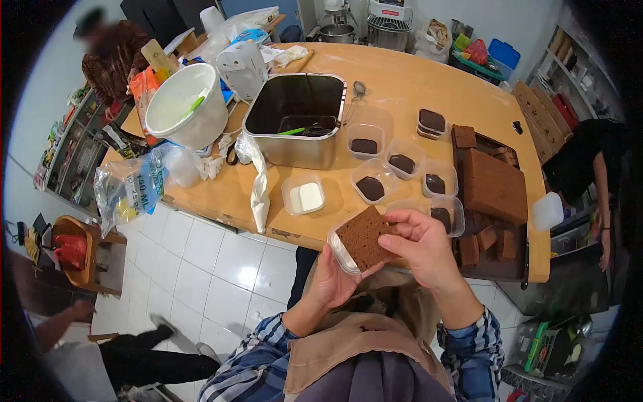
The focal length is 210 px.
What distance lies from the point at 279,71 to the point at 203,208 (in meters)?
0.468

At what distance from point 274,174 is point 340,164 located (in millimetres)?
145

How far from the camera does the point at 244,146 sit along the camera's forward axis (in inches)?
15.59

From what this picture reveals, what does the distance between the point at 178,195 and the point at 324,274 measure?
0.443m

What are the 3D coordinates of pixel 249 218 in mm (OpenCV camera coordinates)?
(-152, 34, 412)

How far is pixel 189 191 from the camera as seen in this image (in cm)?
45.6

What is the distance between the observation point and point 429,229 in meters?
0.217

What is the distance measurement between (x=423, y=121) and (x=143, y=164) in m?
0.598

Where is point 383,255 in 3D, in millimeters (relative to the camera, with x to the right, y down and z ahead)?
(75, 64, 236)

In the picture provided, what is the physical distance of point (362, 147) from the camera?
437mm

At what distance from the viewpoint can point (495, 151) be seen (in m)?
0.347

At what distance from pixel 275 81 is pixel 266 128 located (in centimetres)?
13.4

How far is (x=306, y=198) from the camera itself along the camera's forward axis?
411mm

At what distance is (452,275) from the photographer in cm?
19.7

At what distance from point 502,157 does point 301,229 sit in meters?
0.490

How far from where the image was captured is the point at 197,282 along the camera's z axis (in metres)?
1.054

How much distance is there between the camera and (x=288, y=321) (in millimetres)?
315

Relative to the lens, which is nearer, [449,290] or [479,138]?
[449,290]

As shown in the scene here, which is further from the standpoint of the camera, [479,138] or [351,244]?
[479,138]

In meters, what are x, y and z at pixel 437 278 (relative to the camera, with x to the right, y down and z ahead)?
(0.133, 0.088, 0.198)
